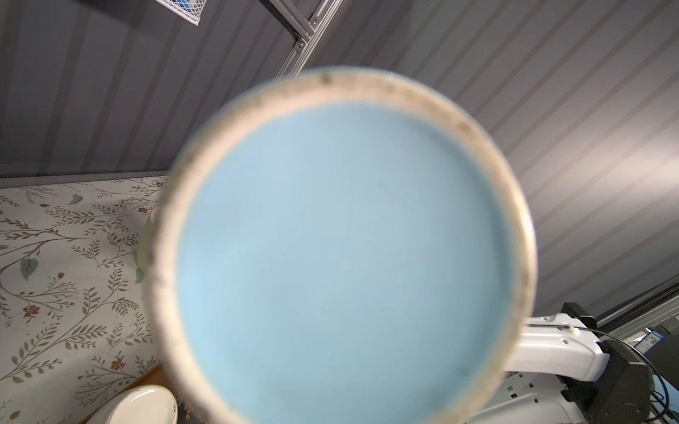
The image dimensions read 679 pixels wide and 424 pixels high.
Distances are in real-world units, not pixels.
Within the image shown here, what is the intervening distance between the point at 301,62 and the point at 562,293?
2.892 feet

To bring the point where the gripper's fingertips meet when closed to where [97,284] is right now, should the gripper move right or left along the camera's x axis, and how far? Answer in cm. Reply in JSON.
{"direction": "left", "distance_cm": 35.4}

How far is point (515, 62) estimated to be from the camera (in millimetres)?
530

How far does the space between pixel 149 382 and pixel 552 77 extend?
883 mm

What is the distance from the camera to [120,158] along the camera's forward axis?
502mm

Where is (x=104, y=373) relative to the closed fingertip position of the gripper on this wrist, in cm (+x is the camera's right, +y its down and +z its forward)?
(-29.0, 13.5, 19.9)

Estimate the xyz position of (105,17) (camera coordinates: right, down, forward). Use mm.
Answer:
(-329, -258, 335)

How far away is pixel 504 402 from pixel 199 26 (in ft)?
2.56

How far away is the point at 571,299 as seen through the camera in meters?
0.59

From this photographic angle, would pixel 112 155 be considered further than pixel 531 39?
No

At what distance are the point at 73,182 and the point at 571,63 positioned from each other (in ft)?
3.31

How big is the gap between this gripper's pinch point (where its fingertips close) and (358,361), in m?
0.03

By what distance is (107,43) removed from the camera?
1.170 ft

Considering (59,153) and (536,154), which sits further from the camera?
(536,154)

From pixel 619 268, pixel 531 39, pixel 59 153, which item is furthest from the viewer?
pixel 619 268

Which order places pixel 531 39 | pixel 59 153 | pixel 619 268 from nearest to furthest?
1. pixel 59 153
2. pixel 531 39
3. pixel 619 268

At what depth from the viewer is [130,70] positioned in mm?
402

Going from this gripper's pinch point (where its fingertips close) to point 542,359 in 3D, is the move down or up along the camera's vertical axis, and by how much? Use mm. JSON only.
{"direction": "down", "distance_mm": 123}

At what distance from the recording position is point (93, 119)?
1.351 ft

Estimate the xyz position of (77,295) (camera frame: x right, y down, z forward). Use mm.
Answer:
(-360, 106, 325)

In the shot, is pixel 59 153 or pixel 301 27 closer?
pixel 59 153

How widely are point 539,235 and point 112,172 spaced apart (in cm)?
98.5

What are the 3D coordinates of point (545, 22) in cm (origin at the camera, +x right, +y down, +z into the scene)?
(43.5, -37.5, 50.2)

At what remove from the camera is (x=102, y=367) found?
0.29m

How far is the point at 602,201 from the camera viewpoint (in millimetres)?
531

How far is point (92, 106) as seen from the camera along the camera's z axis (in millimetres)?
397

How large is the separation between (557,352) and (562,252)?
390mm
